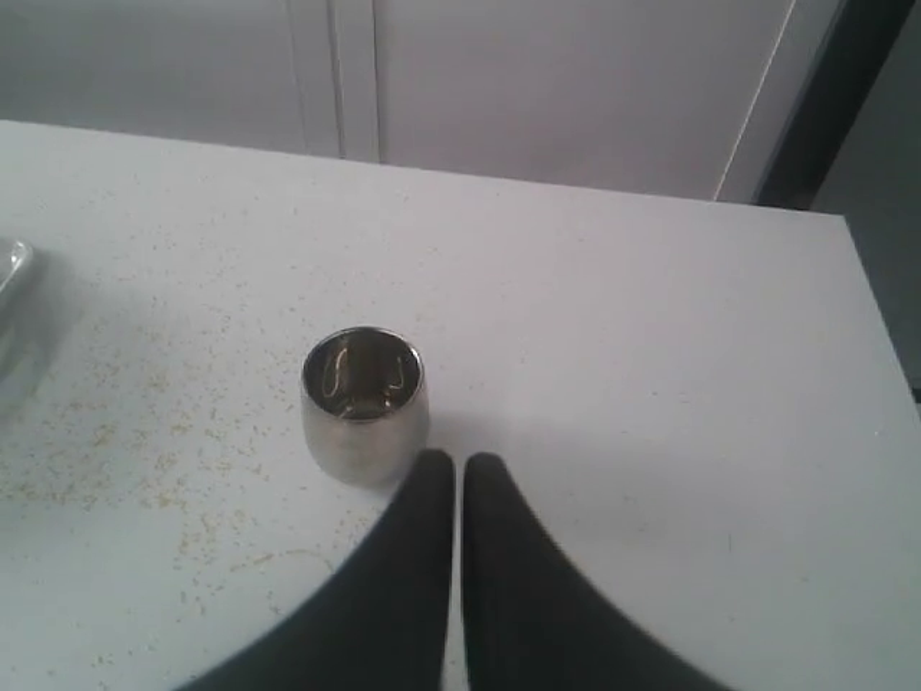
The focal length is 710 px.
Query: What's the minimum gripper opening that fits around the small steel cup (m)?
Result: 0.069
Query: Depth reading at the small steel cup (m)?
Result: 0.433
